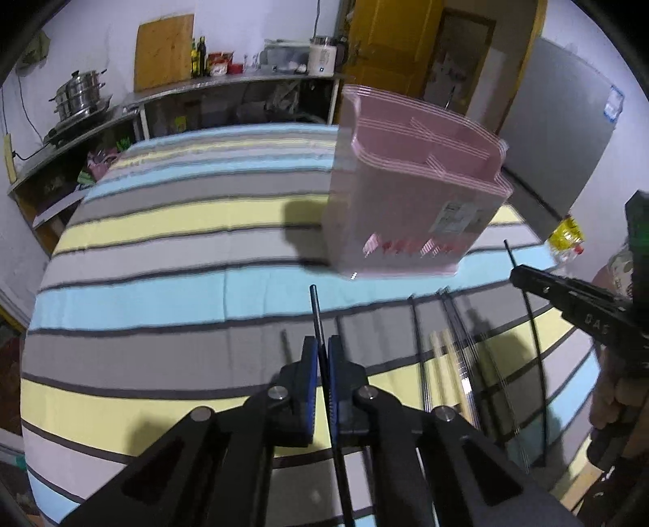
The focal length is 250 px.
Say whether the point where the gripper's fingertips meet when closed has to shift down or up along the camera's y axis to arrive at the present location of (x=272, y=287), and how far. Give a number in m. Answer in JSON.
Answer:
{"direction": "up", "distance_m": 0.028}

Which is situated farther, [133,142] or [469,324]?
[133,142]

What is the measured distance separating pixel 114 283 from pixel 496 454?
0.906 feet

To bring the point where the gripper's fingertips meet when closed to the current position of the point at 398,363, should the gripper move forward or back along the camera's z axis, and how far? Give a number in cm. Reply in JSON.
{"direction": "forward", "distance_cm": 4.4}

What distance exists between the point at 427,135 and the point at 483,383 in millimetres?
212

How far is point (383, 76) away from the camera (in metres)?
1.236

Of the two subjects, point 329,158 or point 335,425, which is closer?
point 335,425

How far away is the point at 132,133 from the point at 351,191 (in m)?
1.107

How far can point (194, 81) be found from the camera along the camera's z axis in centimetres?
77.2

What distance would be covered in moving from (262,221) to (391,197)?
0.135 m

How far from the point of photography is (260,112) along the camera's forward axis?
1.244m

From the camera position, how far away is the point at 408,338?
0.188 metres

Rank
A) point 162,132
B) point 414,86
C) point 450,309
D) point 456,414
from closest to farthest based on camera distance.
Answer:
point 456,414
point 450,309
point 162,132
point 414,86

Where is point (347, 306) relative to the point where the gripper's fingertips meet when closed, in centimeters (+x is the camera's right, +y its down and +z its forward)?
(2.1, -1.3, 6.7)

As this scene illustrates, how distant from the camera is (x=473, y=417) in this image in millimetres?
150

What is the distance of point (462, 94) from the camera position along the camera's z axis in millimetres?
2500

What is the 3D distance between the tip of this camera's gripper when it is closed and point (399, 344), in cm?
8.3

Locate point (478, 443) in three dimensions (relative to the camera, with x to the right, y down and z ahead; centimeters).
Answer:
(4.6, 4.8, 5.0)

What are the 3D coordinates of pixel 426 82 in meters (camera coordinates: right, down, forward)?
(1.401, -2.591, 2.320)

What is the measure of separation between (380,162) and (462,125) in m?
0.152

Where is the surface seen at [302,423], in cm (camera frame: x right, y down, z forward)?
(-0.6, 4.6, 6.9)

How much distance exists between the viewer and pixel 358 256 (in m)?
0.204

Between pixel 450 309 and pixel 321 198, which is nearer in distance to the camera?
pixel 450 309

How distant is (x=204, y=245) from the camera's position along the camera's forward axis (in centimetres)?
21.2

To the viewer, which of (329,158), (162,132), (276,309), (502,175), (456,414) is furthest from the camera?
(162,132)

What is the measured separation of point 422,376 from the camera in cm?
17.0

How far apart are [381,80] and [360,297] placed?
1752 millimetres
